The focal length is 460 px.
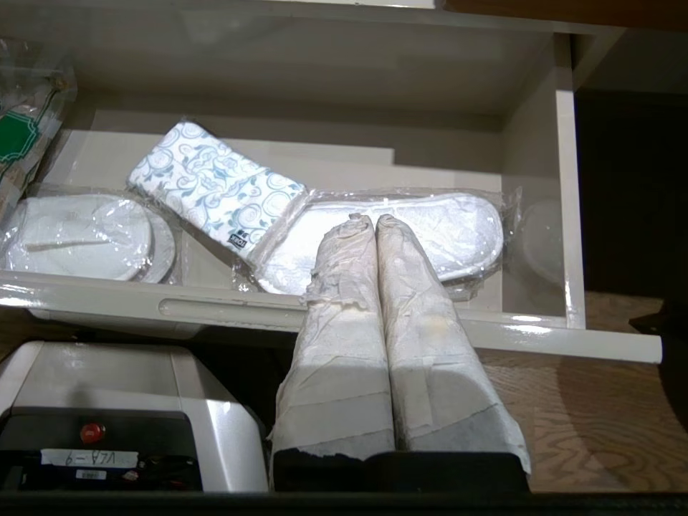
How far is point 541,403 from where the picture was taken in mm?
861

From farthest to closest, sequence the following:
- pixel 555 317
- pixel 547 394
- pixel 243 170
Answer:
1. pixel 547 394
2. pixel 243 170
3. pixel 555 317

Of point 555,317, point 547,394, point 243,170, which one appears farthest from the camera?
point 547,394

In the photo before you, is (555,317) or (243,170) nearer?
(555,317)

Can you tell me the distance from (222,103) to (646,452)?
3.092ft

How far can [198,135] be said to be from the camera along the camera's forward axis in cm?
52.4

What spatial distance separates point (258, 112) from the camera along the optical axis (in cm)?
56.7

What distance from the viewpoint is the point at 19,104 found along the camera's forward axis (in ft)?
1.708

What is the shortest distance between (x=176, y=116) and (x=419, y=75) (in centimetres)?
29.5

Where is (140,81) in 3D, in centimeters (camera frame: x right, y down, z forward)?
(-24.2, -21.0, 54.4)

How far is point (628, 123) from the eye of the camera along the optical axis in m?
1.029

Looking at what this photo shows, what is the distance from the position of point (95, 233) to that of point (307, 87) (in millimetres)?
284

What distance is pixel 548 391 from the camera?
868 mm

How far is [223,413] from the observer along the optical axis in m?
0.613

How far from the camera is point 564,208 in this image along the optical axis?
1.277 feet

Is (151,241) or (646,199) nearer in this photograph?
(151,241)

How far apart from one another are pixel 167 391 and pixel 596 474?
2.487ft

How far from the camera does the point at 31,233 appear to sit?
47.9 centimetres

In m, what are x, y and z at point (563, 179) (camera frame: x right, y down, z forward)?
(0.185, -0.066, 0.394)

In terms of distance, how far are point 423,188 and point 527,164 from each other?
109mm

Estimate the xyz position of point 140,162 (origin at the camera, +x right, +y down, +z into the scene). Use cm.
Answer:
(-24.5, -11.5, 55.0)

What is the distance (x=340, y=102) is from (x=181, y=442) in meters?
0.481
